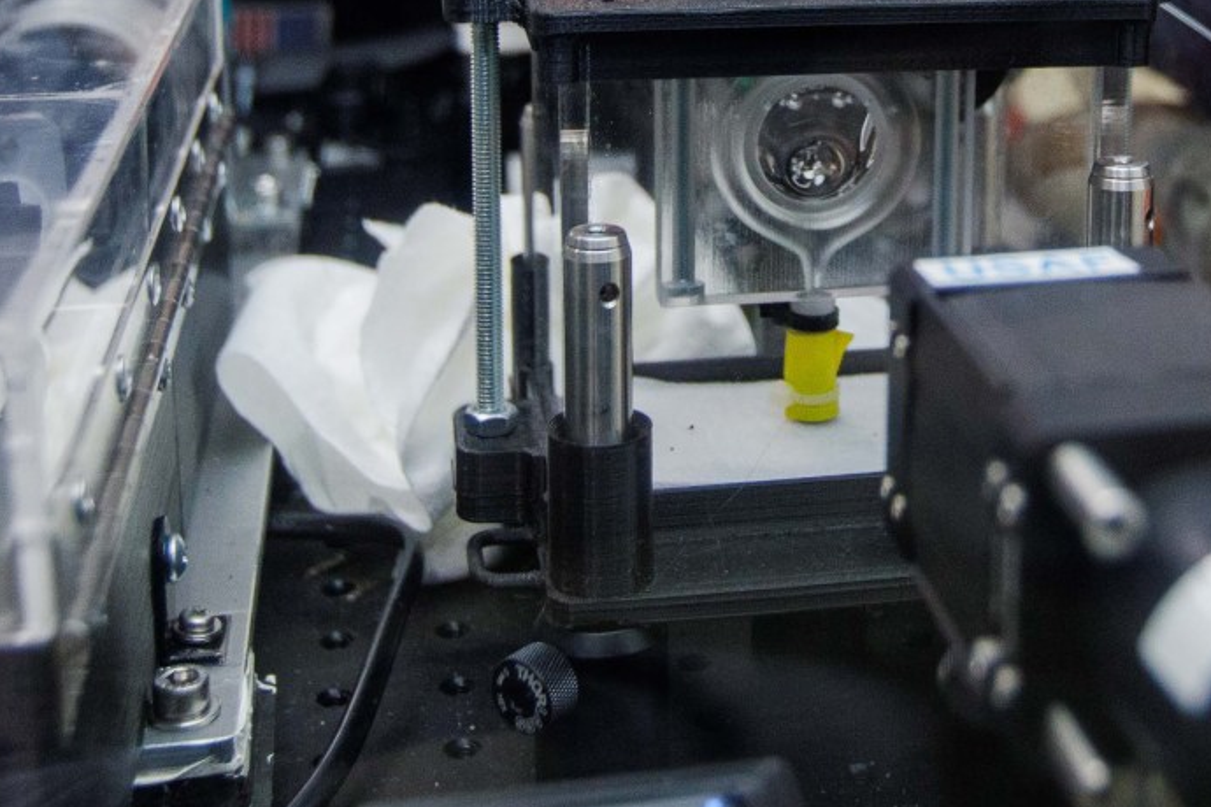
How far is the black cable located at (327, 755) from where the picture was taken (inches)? Somewhere near 17.4 inches.
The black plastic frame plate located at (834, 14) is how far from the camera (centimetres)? Approximately 43.0 centimetres.
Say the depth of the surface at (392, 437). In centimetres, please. 55.4 centimetres.
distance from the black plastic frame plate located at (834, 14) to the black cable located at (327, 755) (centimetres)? roughly 17.5 centimetres
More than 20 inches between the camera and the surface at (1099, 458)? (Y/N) N.
